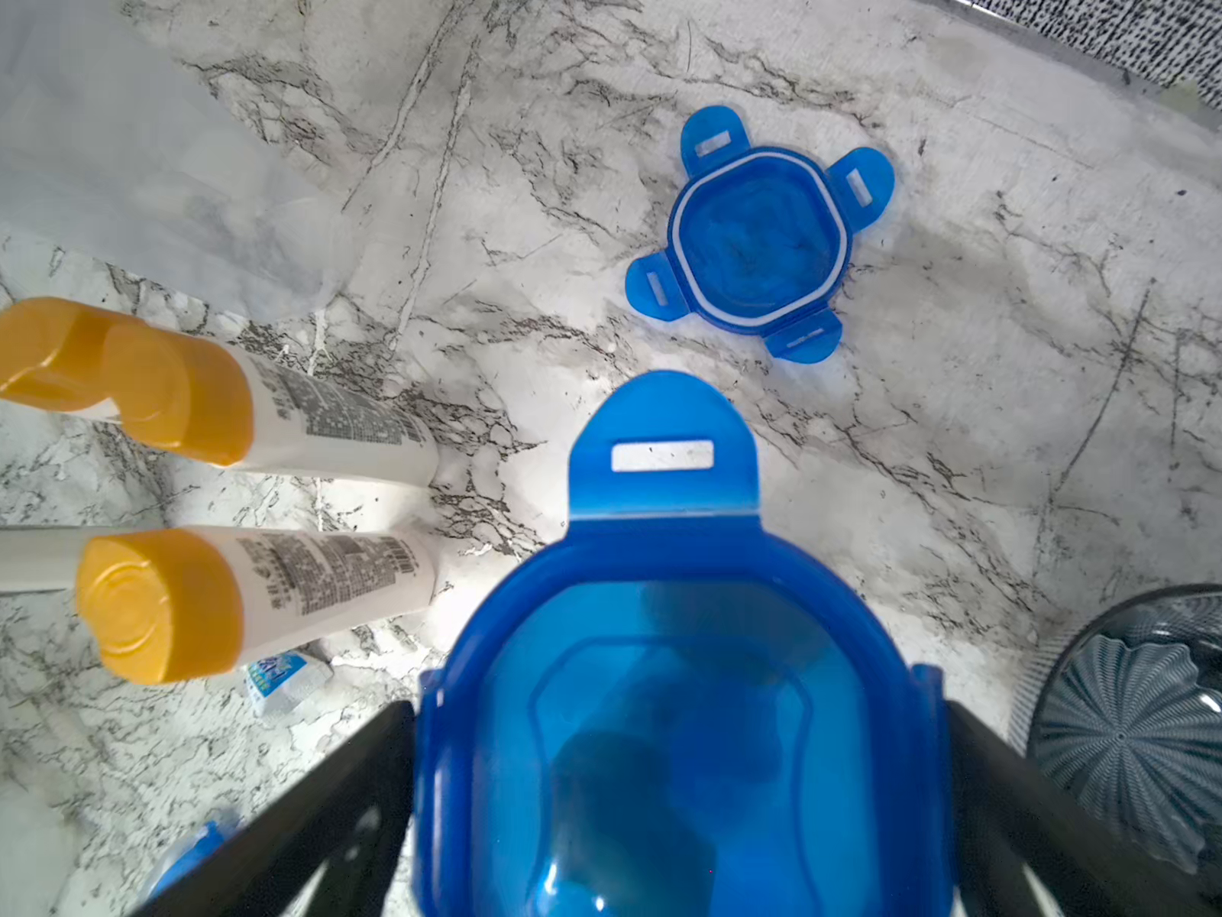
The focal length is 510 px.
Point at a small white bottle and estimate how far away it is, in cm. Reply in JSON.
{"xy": [194, 600], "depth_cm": 13.1}
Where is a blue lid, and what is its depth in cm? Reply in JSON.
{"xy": [683, 750], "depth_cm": 8.4}
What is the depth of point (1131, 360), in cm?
22.4
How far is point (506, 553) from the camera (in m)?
0.24
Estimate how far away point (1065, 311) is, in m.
0.23
